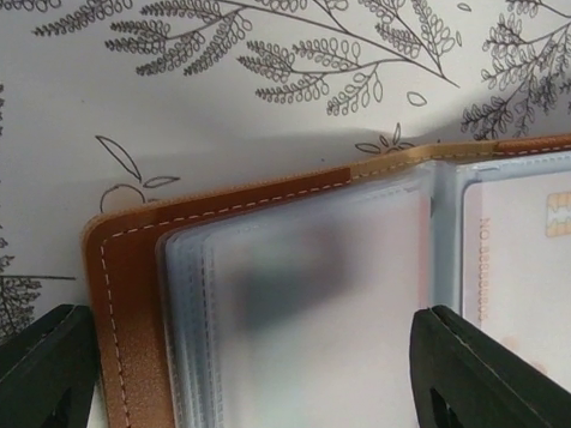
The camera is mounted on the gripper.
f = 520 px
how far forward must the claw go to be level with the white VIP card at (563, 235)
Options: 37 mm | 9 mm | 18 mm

37 mm

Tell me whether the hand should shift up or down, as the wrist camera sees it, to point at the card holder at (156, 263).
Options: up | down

up

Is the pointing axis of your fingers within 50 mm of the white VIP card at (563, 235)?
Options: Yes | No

No

